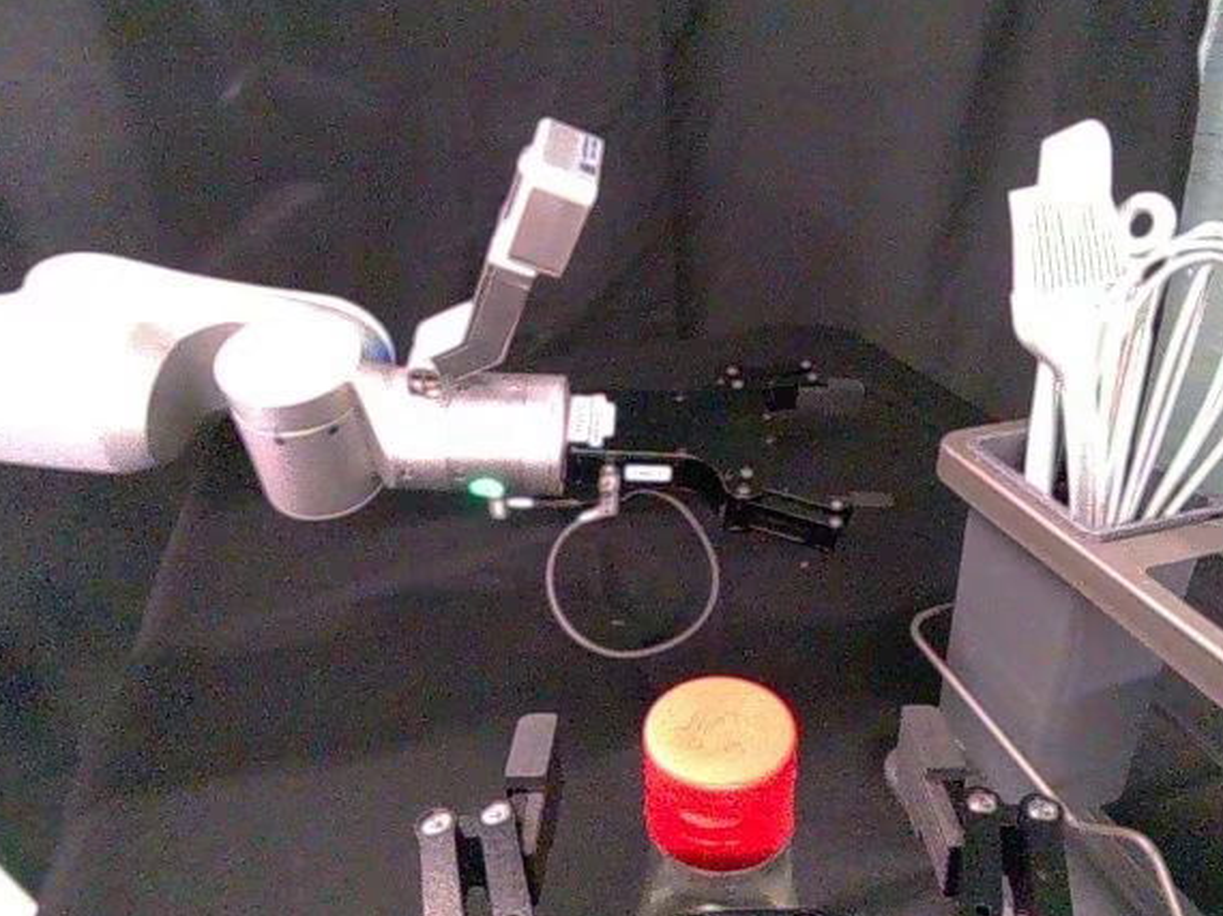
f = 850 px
**Question:** narrower than 0.06 m, the red cap?
A) No
B) Yes
**Answer:** B

**Question:** depth of the red cap
A) 0.295 m
B) 1.134 m
C) 0.150 m
D) 0.578 m
**Answer:** C

